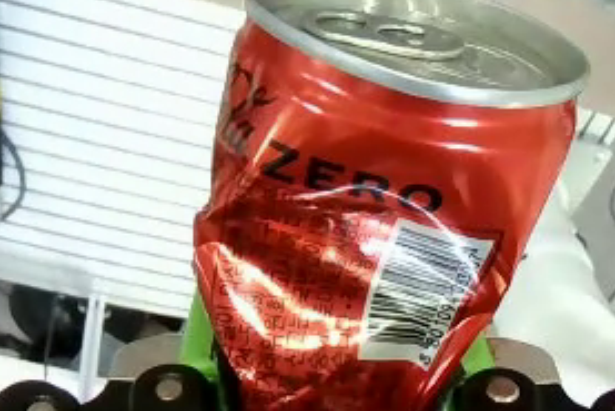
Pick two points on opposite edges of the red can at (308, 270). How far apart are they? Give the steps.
Physical span ≈ 4.5 cm
Opposite edges: (193, 244), (494, 314)
Apparent span = sqrt((494 - 193)^2 + (314 - 244)^2) = 309 px
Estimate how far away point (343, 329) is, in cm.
10.9
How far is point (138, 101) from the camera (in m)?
0.83
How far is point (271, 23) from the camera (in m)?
0.11
